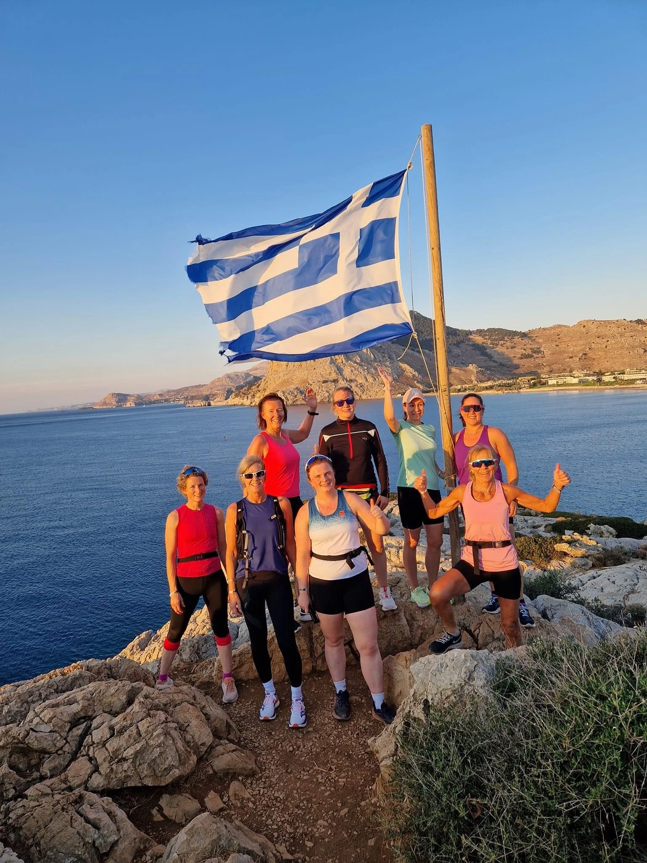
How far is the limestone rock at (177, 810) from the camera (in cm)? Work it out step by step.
Opposite edges: (158, 804), (200, 804)
Real size ≈ 31.4 cm
Apparent size = 200 - 158 = 42 px
Focal length ≈ 510 px
Depth = focal length * real size / apparent size = 510 * 31.4 / 42 = 381.3 cm
